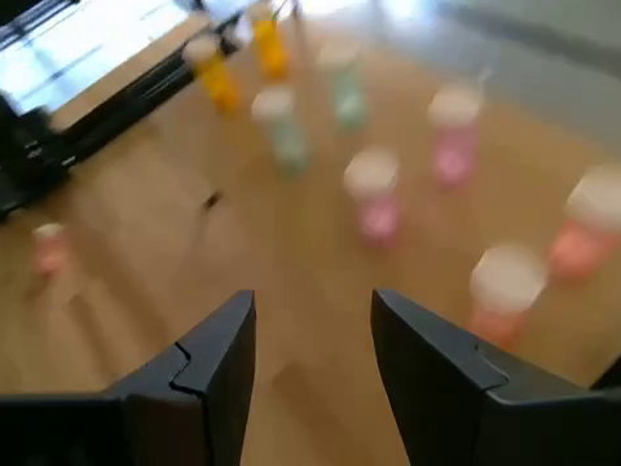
If the white cap at 509,278 were pushed directly toward the centre of the photo, which way would it move in the image, right or left?
left
To approach the white cap at 509,278 from its side facing toward the gripper, should you come in from the right or left, in the camera's view?
left
